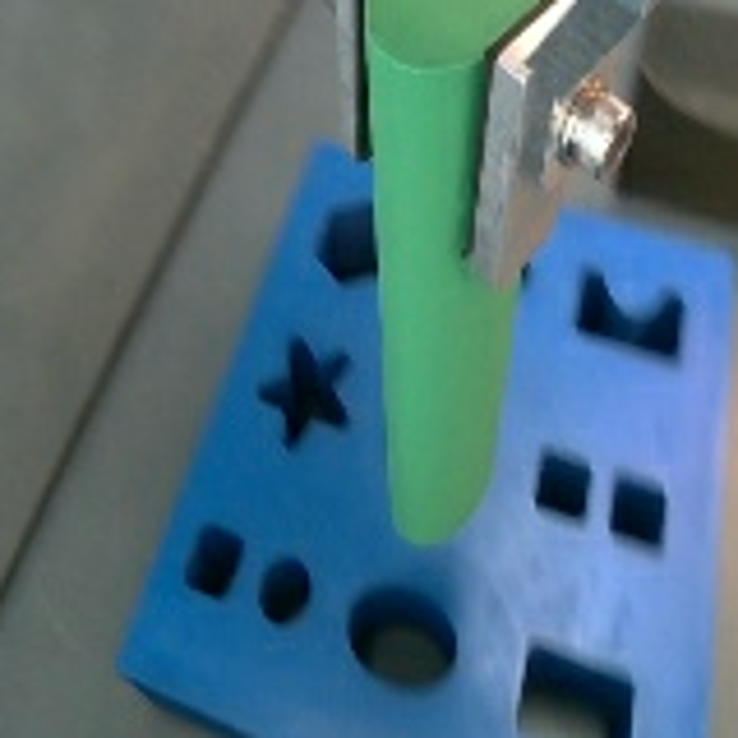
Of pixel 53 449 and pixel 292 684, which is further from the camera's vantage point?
pixel 53 449

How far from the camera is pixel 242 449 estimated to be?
13.25 inches

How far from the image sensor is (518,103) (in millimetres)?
113

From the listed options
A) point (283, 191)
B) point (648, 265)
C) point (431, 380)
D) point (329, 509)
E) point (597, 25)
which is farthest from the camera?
point (283, 191)

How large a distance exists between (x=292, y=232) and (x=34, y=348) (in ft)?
0.47

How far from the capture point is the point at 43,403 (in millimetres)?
388

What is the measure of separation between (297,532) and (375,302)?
0.315 ft

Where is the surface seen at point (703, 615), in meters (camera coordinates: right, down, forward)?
(0.136, 0.075, 0.291)

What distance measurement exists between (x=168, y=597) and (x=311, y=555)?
0.202ft

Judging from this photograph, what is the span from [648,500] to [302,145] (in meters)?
0.28

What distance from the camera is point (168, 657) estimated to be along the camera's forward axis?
0.30 m

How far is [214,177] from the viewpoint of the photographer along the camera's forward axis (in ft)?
1.54

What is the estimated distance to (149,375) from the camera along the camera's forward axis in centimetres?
41.5

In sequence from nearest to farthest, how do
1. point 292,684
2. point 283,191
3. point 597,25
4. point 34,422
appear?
point 597,25 → point 292,684 → point 34,422 → point 283,191

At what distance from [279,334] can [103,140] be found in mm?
151

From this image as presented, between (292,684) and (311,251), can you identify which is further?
(311,251)

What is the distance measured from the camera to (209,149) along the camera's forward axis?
0.47 meters

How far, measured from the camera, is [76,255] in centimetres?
40.4

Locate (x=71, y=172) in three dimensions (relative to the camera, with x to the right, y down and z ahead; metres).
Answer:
(-0.166, -0.082, 0.404)

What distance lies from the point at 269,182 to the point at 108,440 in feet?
0.51

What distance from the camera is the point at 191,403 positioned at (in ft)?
1.33

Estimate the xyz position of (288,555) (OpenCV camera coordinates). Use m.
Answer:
(-0.034, 0.060, 0.315)

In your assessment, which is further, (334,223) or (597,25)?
(334,223)
